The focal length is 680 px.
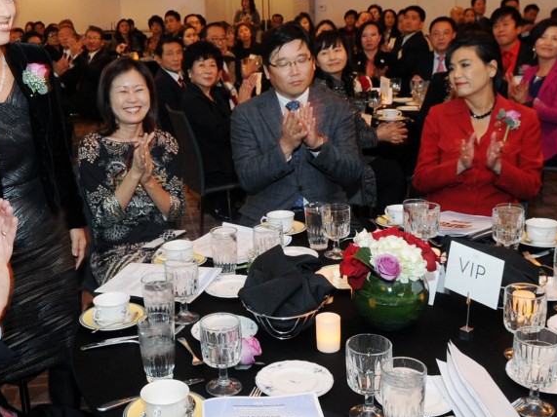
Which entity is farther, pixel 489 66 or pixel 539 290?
pixel 489 66

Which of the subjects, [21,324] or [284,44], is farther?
[284,44]

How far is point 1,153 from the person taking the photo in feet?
7.34

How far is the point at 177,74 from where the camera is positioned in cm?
628

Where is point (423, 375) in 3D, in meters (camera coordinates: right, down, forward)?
(0.27, 0.32, 1.35)

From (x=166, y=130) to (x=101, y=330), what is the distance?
1.93 metres

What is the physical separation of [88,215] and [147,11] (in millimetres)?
16841

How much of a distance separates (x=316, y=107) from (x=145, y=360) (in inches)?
74.8

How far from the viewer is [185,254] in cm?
227

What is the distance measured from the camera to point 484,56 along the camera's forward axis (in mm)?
3235

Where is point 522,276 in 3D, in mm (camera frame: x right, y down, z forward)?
(659, 183, 1971)

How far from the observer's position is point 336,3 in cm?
1531

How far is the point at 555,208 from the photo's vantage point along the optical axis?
593cm

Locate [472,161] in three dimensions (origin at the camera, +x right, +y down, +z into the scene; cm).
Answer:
(85, -21, 316)

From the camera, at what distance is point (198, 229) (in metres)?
5.59

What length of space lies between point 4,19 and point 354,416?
1616 mm

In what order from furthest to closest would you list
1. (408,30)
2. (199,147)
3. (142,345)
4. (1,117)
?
(408,30), (199,147), (1,117), (142,345)

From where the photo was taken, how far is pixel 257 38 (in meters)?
12.9

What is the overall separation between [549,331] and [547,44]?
4383mm

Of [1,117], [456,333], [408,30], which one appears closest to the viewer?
[456,333]

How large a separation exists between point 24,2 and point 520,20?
12408 millimetres

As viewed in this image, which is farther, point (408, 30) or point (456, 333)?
point (408, 30)

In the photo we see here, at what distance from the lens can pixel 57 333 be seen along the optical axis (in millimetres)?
2445
